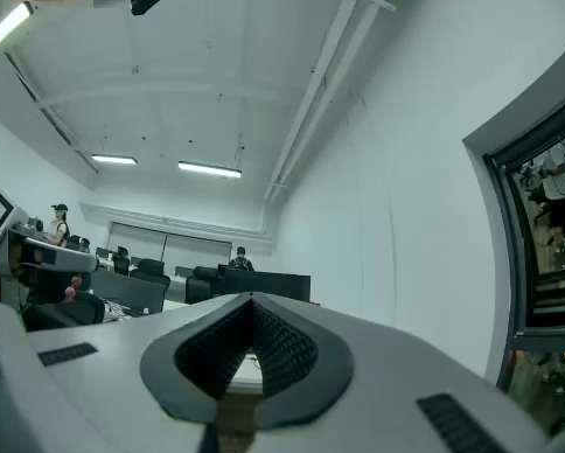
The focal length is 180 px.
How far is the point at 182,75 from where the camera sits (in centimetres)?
160.0

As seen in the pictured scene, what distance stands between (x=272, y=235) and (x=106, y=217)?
4.684 m

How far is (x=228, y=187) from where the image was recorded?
168.27 inches

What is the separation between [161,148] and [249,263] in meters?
3.126

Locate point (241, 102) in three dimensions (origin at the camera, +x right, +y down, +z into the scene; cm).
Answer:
(-55.4, -180.7, 214.9)

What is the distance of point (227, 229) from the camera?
3.895 metres

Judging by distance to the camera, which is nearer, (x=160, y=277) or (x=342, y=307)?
(x=342, y=307)

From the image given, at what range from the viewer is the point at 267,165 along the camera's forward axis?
365.9 cm

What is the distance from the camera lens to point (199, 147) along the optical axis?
10.233 ft

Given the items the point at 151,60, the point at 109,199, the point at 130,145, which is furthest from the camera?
the point at 109,199

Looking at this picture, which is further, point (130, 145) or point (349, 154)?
point (130, 145)

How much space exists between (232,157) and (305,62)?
7.612 ft

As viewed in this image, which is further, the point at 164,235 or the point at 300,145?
the point at 164,235

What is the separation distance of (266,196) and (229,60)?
275.5 centimetres

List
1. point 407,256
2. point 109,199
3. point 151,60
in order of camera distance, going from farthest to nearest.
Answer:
1. point 109,199
2. point 151,60
3. point 407,256

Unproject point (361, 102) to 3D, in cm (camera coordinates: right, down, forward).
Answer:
(77.8, -113.3, 138.8)

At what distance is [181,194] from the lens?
396.0 centimetres

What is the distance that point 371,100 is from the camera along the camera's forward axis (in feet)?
4.090

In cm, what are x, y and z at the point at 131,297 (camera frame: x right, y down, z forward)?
(-112.7, 57.7, 101.5)

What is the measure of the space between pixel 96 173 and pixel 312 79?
245.04 inches

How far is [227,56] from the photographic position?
1456 millimetres

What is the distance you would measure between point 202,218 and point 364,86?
399.9 centimetres

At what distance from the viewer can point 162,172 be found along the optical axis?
3.800 m
